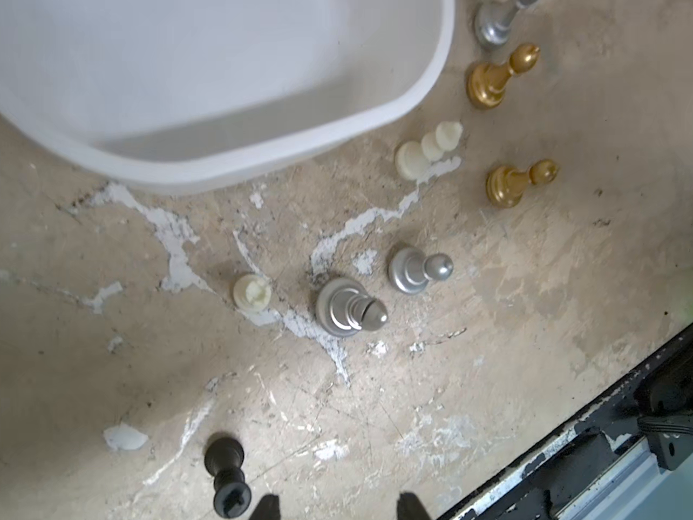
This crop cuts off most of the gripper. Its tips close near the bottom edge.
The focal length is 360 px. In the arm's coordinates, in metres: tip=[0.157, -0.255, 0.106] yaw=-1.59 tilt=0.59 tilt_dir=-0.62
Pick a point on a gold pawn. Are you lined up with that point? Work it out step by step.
Gold pawn: pixel (488, 78)
Where the gripper would land: (275, 417)
Error right in the image ≈ 0.126 m
Error up in the image ≈ 0.181 m
Image right, in the arm's axes = (cos(yaw), sin(yaw)) = (cos(-1.59), sin(-1.59)) = (-0.019, -1.000)
Image up, in the arm's axes = (-sin(yaw), cos(yaw)) = (1.000, -0.019)
Move = error right × image right + error up × image up = 0.126 × (-0.019, -1.000) + 0.181 × (1.000, -0.019) = (0.179, -0.129) m
New position = tip + move = (0.157, -0.255) + (0.179, -0.129) = (0.336, -0.384) m
Length of the move = √(0.179² + (-0.129)²) = 0.221 m
Lined up (within 0.02 m)? 0.221 ≥ 0.02, so no
